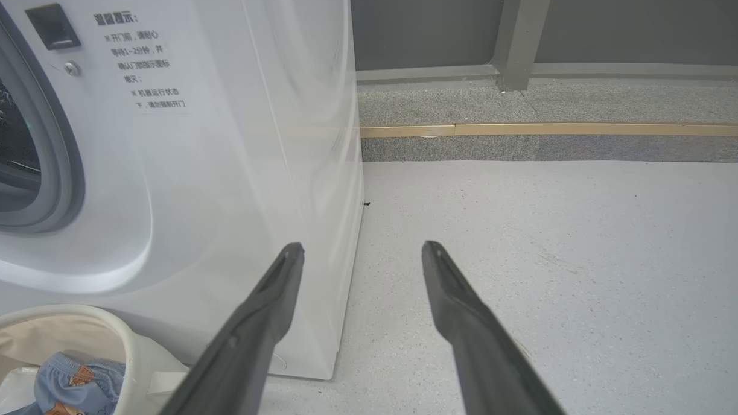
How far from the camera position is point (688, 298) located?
0.520 meters

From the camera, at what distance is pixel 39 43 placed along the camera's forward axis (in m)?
0.156

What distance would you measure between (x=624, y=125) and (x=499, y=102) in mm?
333

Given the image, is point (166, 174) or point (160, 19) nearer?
point (160, 19)

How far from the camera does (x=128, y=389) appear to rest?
25.8 centimetres

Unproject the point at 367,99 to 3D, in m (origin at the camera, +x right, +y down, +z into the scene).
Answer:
(-0.007, -0.357, 0.980)

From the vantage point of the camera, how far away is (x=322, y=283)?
0.360 metres

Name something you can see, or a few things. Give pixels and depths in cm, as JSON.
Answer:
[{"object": "washing machine", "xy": [219, 142], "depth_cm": 17.1}, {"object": "raised stone kerb", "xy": [552, 137], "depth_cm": 83.0}]

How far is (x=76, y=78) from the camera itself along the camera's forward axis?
0.169 meters

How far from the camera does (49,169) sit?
0.722 feet

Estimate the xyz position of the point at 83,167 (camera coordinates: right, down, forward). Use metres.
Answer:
(-0.224, -0.032, 0.220)

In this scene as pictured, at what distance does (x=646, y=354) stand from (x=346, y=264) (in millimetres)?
502

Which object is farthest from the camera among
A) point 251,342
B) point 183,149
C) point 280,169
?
point 280,169

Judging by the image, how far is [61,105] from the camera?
18.5cm

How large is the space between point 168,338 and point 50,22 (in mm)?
357

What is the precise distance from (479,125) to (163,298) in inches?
32.15

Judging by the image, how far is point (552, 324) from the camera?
1.668 feet

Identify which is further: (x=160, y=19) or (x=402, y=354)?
(x=402, y=354)
